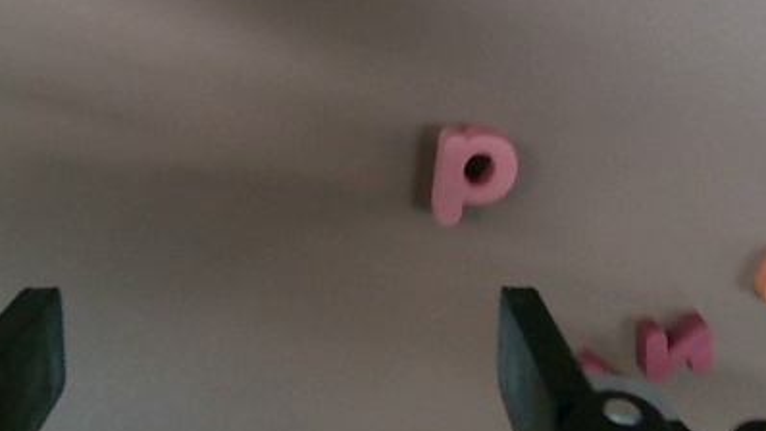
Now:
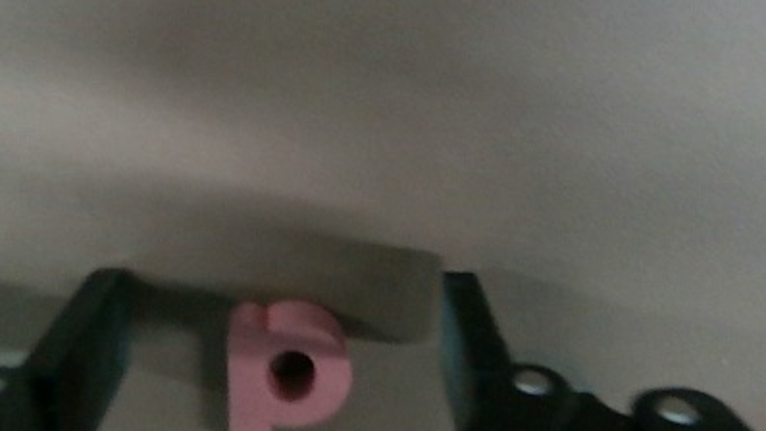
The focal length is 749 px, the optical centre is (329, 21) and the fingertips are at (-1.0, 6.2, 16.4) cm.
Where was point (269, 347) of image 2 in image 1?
[464, 150]
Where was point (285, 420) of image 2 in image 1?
[471, 198]
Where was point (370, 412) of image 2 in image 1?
[530, 195]
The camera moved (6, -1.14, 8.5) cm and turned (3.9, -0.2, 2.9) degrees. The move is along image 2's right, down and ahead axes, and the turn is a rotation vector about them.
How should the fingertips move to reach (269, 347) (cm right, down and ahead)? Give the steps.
In image 1: (464, 150)
Lens distortion: small
With the camera's turn undone = (464, 150) rotated by (-3.9, 0.2, -2.9) degrees = (476, 196)
Parallax in x = 476 - 269 = 207 px
Pixels from centre = 476 - 329 = 147 px
Depth = (focal length * move right - pixels from centre * move ahead) / parallax = (749 * 6 - 147 * 8.5) / 207 = (4494 - 1249.5) / 207 = 3244.5 / 207 = 15.7 cm
Right of the camera = (x - centre x) * depth / focal length = (269 - 329) * 15.7 / 749 = -1.3 cm
Down from the camera = (y - centre y) * depth / focal length = (347 - 21) * 15.7 / 749 = 6.8 cm
From the fingertips = (right, down, depth) - fingertips = (-1.3, 6.8, 15.7) - (-1.0, 6.2, 16.4) = (-0.3, 0.6, -0.7) cm
If I closed now, would that point be between the fingertips? yes
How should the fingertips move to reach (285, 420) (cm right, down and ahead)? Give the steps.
In image 1: (471, 198)
Lens distortion: small
With the camera's turn undone = (471, 198) rotated by (-3.9, 0.2, -2.9) degrees = (487, 245)
Parallax in x = 487 - 285 = 202 px
Pixels from centre = 487 - 329 = 158 px
Depth = (focal length * move right - pixels from centre * move ahead) / parallax = (749 * 6 - 158 * 8.5) / 202 = (4494 - 1343) / 202 = 3151 / 202 = 15.6 cm
Right of the camera = (x - centre x) * depth / focal length = (285 - 329) * 15.6 / 749 = -0.9 cm
Down from the camera = (y - centre y) * depth / focal length = (420 - 21) * 15.6 / 749 = 8.3 cm
From the fingertips = (right, down, depth) - fingertips = (-0.9, 8.3, 15.6) - (-1.0, 6.2, 16.4) = (0.1, 2.1, -0.8) cm
If I closed now, would that point be between the fingertips? no
